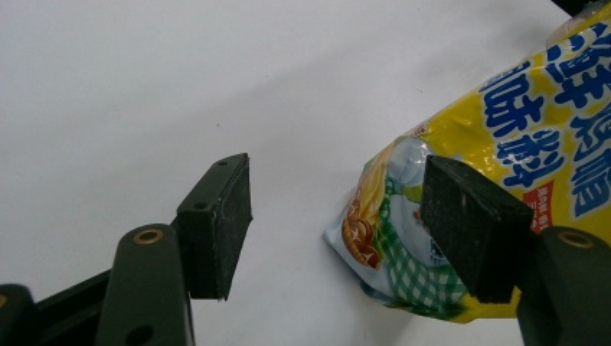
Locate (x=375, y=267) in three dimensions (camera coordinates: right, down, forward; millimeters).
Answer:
(36, 49, 163)

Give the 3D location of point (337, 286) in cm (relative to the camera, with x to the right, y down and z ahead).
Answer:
(2.0, 7.0, 19.3)

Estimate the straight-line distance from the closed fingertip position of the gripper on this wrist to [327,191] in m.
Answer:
0.110

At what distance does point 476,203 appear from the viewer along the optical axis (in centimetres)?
7.5

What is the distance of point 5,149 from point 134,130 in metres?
0.065

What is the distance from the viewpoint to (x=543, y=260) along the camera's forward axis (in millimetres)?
61

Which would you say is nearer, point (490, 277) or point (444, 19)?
point (490, 277)

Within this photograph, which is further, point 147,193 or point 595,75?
point 147,193

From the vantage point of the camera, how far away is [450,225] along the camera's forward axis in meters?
0.087

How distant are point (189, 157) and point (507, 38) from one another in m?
0.421

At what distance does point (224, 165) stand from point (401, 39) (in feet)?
0.974

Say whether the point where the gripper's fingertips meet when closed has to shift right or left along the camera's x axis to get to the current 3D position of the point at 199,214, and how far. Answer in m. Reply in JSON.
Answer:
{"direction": "left", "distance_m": 0.034}

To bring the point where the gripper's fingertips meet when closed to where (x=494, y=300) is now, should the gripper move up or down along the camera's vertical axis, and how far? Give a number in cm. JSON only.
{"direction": "down", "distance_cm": 2.9}

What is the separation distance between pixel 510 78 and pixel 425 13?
290 millimetres

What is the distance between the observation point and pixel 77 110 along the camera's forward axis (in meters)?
0.195

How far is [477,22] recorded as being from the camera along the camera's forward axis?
0.393 meters

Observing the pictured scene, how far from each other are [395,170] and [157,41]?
20.3 centimetres

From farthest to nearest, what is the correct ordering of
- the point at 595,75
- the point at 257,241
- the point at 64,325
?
the point at 257,241 > the point at 595,75 > the point at 64,325

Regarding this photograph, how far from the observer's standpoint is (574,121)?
108mm

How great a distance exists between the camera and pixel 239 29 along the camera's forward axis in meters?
0.267

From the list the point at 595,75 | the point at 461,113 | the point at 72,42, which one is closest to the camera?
the point at 595,75

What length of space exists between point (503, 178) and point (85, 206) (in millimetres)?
206

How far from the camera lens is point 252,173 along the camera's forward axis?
0.210 m

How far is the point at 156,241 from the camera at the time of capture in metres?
0.068

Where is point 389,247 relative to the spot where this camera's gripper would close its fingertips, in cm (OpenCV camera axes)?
(3.2, 3.5, 4.3)

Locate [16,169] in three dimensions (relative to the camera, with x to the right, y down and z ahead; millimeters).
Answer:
(-159, -2, 170)

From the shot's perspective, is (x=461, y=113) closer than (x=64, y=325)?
No
